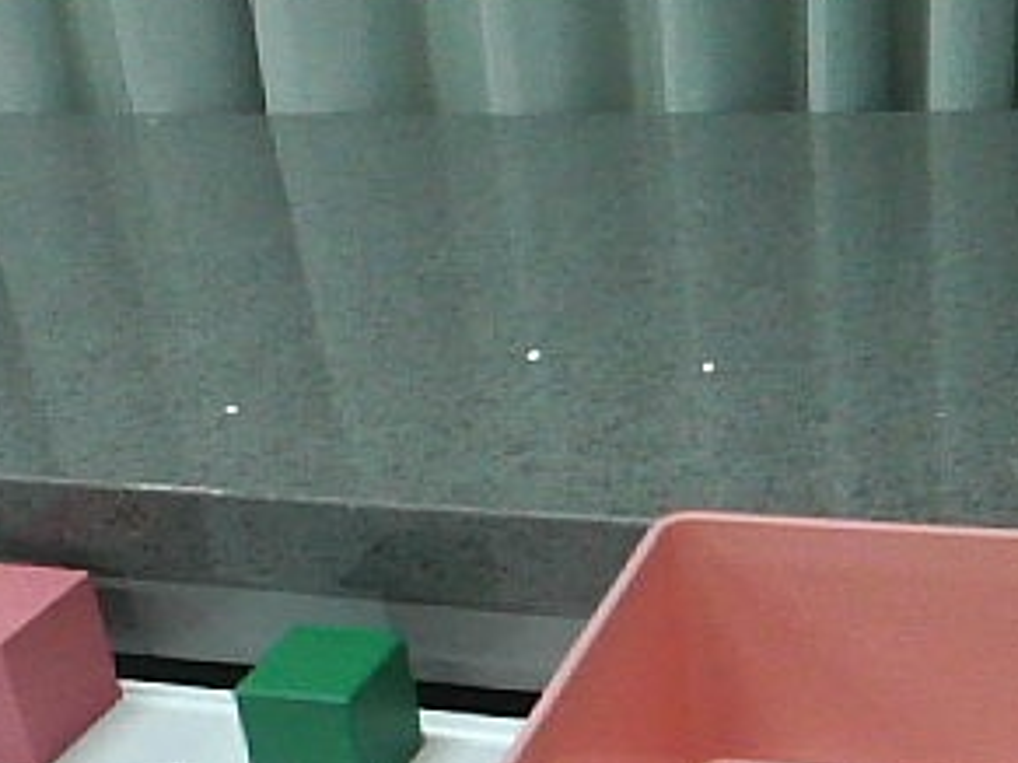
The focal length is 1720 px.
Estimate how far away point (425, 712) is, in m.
0.700
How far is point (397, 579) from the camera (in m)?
0.677
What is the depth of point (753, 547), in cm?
60.1
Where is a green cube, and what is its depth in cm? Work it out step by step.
Position in the image: (334, 719)
Edges: (243, 717), (418, 717)
Span in the image = 418 - 243 = 175 px
Real span ≈ 6.6 cm
Distance from the camera = focal length × real span / span in the image = 1720 × 6.6 / 175 = 64.9 cm
